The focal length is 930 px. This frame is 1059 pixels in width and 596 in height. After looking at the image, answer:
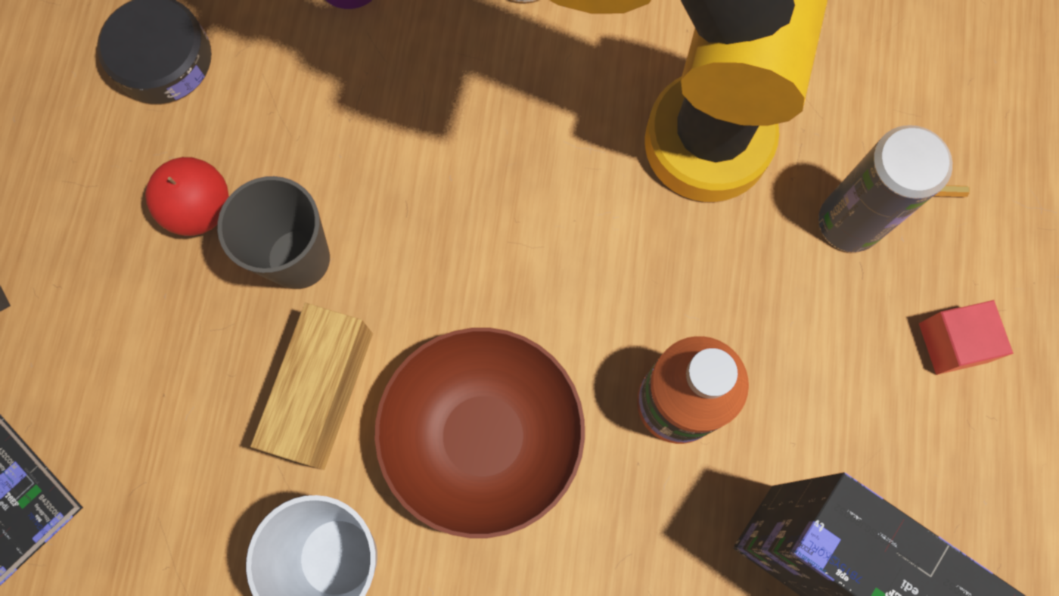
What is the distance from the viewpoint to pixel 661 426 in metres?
0.665

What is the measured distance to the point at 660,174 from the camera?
75.1cm

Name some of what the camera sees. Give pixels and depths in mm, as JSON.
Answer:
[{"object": "block", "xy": [313, 386], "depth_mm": 671}, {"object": "bowl", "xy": [479, 433], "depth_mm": 710}]

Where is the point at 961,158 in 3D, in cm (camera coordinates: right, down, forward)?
(35.9, -11.6, 76.9)

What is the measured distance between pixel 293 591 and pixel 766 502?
0.347 meters

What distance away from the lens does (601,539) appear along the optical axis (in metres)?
0.694

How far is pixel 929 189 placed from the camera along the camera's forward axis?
620 millimetres

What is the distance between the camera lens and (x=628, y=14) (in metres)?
0.801

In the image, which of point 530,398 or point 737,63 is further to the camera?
point 530,398

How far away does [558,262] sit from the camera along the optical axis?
74.7 centimetres

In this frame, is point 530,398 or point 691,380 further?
point 530,398

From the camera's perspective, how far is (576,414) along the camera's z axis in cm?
67.5

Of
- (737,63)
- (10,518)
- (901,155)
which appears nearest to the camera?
(737,63)

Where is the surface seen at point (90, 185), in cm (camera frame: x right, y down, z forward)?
(-36.2, -9.3, 76.4)

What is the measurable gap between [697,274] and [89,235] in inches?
19.44

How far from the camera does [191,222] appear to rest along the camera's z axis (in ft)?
2.336

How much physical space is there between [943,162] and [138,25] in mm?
630

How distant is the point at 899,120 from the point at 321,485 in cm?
55.7
